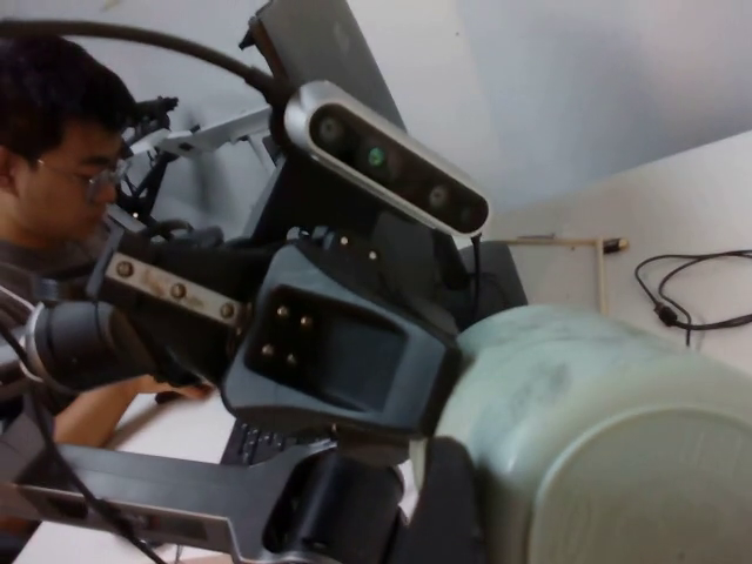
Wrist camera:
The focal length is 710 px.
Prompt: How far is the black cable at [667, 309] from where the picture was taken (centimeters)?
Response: Roughly 73.7 centimeters

